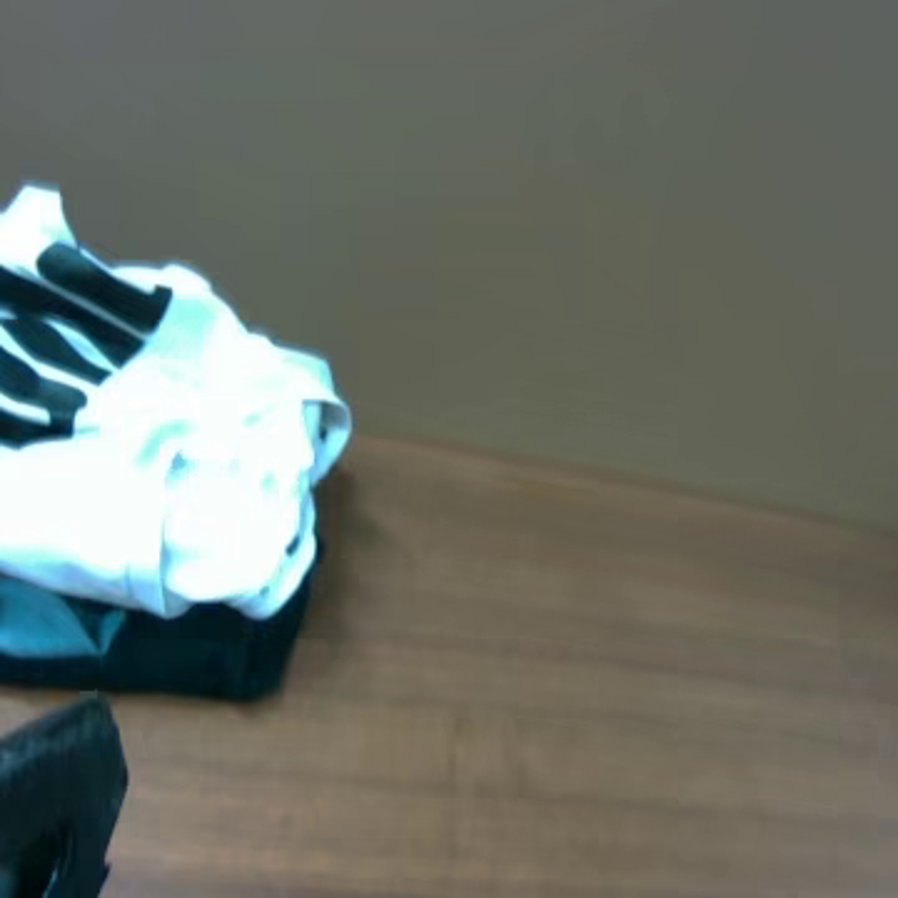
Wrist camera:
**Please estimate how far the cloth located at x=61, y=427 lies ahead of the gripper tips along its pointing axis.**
264 millimetres along the approach axis.

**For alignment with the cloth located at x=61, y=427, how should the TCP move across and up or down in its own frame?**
Shift 210 millimetres to the left and 80 millimetres down.

